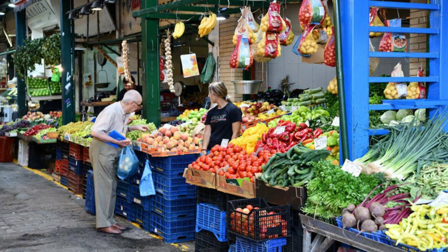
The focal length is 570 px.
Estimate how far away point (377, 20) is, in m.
5.95
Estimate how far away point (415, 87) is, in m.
5.92
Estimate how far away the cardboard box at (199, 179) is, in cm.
644.9
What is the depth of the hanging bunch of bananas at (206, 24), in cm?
821.9
